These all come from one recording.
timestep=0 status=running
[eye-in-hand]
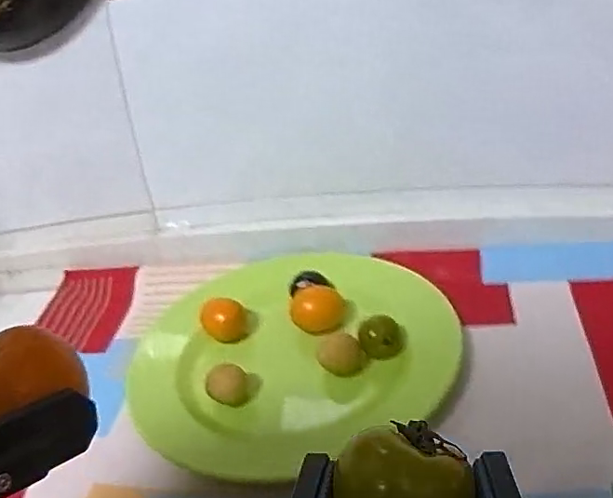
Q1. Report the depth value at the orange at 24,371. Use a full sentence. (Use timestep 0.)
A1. Relative to the camera, the orange at 24,371 sits at a depth of 5.6 inches.

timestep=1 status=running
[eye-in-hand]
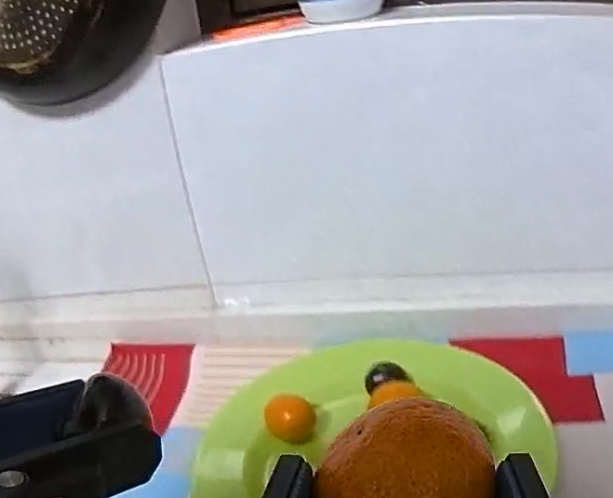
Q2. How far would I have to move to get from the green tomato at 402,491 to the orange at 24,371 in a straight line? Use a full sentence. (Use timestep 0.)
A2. A string stretched from the green tomato at 402,491 to the orange at 24,371 would measure 4.1 inches.

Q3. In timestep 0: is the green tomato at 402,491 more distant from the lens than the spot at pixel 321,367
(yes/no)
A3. No

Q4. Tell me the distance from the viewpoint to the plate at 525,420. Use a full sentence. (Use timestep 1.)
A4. The plate at 525,420 appears at a camera distance of 12.4 inches.

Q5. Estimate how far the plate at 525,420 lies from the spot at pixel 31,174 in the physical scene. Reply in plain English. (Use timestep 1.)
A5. Straight-line distance, the spot at pixel 31,174 to the plate at 525,420: 16.9 inches.

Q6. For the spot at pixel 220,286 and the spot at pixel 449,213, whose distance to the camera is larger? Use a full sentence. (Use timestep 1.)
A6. Comparing the spot at pixel 449,213 and the spot at pixel 220,286, the more distant object is the spot at pixel 220,286.

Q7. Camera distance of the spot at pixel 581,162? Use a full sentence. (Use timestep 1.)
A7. The spot at pixel 581,162 appears at a camera distance of 13.8 inches.

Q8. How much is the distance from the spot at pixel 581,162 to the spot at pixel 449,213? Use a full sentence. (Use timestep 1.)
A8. The actual distance between the spot at pixel 581,162 and the spot at pixel 449,213 is close to 3.9 inches.

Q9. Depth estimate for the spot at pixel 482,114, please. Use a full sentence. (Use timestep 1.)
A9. In camera coordinates, the spot at pixel 482,114 has a depth of 13.9 inches.

